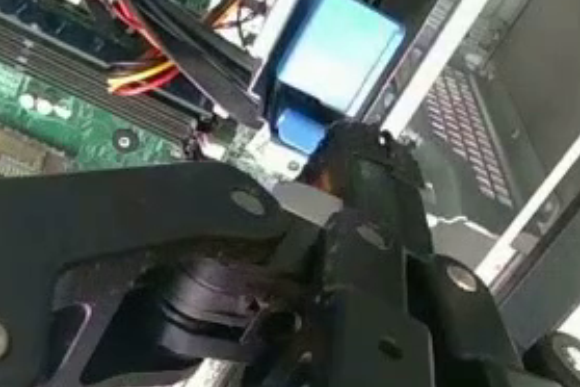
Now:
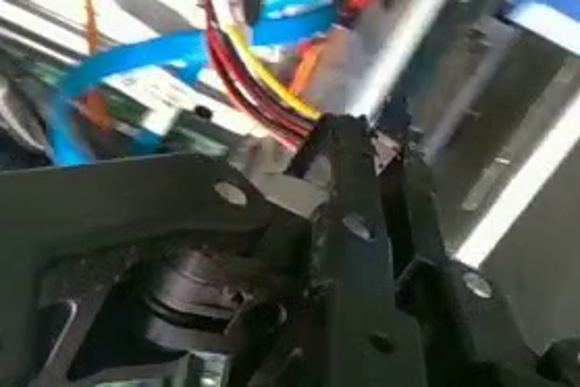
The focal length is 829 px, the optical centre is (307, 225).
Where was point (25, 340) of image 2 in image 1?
on the gripper
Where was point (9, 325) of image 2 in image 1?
on the gripper
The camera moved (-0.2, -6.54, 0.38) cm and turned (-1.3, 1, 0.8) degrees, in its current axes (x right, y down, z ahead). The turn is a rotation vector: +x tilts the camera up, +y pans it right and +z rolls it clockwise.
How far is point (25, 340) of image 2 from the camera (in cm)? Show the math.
In image 1: it moves with the camera, so can't triangulate
Estimated depth ~ 7.3 cm
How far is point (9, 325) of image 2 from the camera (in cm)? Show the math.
In image 1: it moves with the camera, so can't triangulate
Estimated depth ~ 7.3 cm
